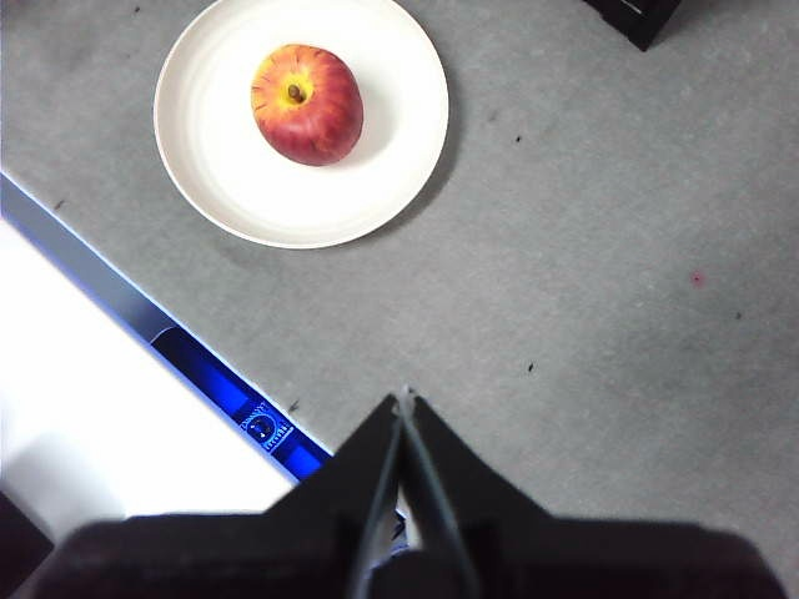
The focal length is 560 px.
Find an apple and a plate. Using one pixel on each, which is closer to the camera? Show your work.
Apple: at (308, 101), depth ≈ 34.5 cm
Plate: at (386, 164), depth ≈ 39.9 cm
Comparison: 34.5 < 39.9
Closer: apple
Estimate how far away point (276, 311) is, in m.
0.387
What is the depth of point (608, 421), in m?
0.377
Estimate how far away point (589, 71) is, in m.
0.419
